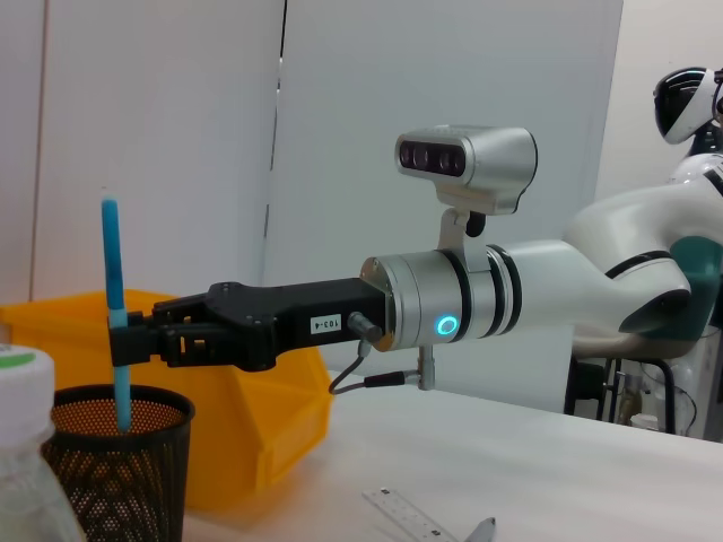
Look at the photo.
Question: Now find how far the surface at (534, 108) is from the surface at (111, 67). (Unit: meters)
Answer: The distance is about 0.467 meters.

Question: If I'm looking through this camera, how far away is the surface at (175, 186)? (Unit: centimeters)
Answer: 70.2 centimeters from the camera.

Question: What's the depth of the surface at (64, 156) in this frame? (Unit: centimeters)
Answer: The surface at (64, 156) sits about 54.6 centimeters away.

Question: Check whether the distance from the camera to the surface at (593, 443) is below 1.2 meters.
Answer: Yes.

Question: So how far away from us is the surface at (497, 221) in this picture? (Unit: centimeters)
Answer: 82.4 centimeters from the camera.

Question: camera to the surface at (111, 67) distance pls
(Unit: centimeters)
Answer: That's 58.5 centimeters.

